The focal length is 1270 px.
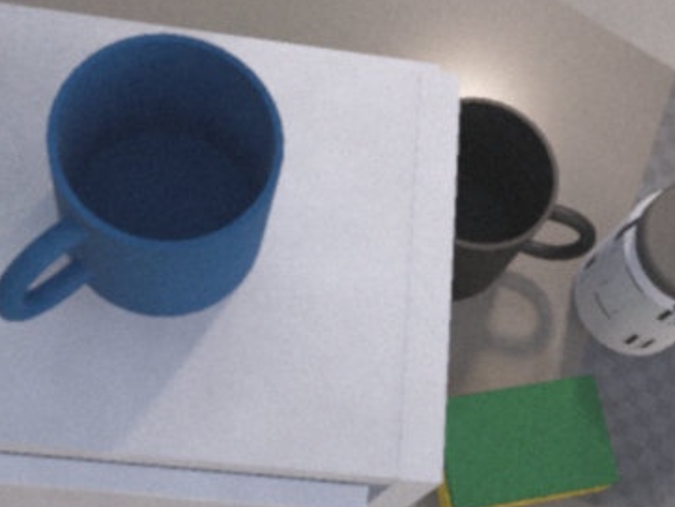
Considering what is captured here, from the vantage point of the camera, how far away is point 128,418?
47.4cm

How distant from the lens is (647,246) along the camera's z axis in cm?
67.9

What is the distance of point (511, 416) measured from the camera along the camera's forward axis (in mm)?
723

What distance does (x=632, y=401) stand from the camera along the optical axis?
2.523 feet

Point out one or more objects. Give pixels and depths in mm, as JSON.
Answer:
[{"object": "jar", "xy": [668, 268], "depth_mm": 676}, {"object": "mug", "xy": [154, 176], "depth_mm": 502}]

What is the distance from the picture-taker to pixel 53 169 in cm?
41.8

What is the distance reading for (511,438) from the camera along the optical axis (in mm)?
719

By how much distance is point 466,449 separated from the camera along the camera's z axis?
0.713 metres

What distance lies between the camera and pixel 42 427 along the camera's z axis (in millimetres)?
468
